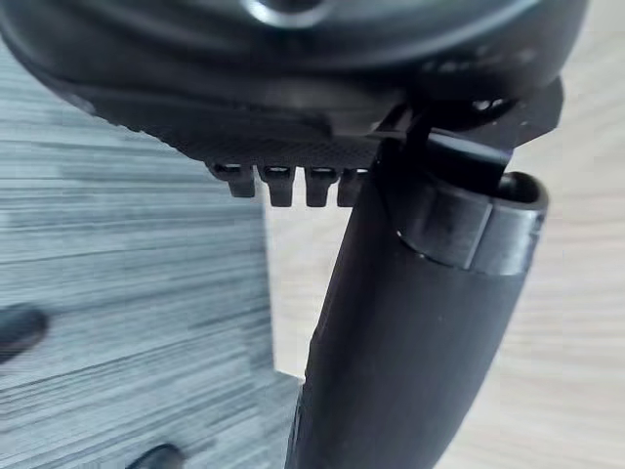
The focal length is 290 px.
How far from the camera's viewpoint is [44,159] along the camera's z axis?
0.490m

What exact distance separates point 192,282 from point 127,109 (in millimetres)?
594

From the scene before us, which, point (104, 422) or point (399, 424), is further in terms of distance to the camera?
point (104, 422)

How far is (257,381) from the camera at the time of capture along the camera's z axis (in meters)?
0.637

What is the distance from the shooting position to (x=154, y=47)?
0.134ft

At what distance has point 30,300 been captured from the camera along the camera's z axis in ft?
1.482

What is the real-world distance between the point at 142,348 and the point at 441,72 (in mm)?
628

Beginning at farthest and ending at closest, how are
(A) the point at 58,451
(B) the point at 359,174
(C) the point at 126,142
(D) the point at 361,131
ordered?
(C) the point at 126,142, (A) the point at 58,451, (B) the point at 359,174, (D) the point at 361,131

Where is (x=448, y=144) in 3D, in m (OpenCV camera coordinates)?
(0.022, -0.019, 0.051)

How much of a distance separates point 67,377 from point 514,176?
2.110 ft

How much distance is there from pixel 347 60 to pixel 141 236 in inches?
24.45

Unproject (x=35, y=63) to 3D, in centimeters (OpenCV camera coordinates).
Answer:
(-4.4, -2.9, 4.2)

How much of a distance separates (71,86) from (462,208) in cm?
6.6

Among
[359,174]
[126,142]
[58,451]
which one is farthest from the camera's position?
[126,142]

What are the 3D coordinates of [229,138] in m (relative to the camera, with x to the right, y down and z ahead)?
(-0.023, -0.027, 0.070)

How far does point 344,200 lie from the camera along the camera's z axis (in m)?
0.127

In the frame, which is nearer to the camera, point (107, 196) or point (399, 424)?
point (399, 424)

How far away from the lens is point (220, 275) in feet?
2.061

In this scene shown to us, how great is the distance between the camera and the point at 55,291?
471mm

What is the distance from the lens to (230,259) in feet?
2.123

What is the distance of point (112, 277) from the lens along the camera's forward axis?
519 millimetres

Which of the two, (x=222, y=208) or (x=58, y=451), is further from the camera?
(x=222, y=208)

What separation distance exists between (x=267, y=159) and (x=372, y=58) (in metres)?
0.051
